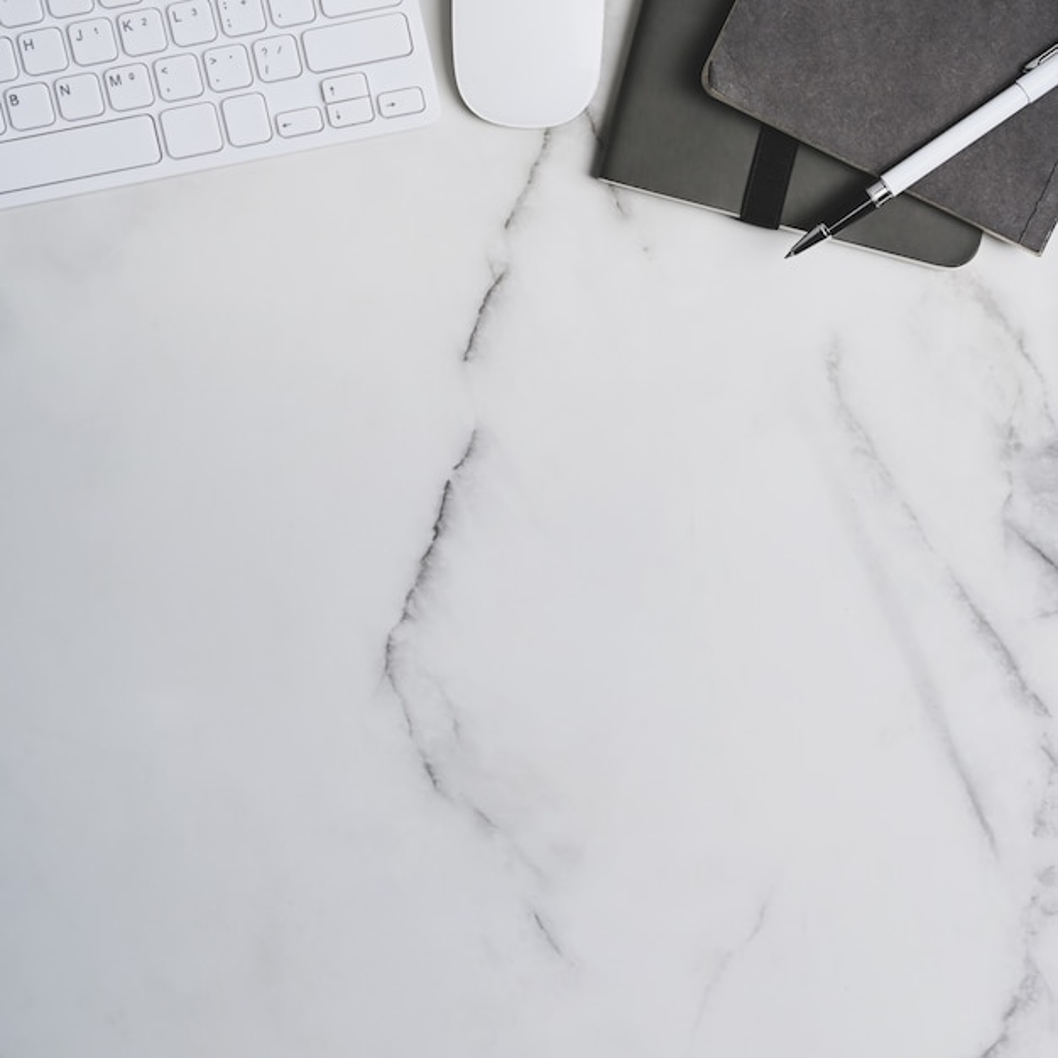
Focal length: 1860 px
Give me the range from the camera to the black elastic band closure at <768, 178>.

approx. 70.5 centimetres

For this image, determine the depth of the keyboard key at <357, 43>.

approx. 69.3 centimetres

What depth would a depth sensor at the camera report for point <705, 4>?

approx. 70.0 centimetres

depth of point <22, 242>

approx. 69.7 centimetres

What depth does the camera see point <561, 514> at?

approx. 72.6 centimetres

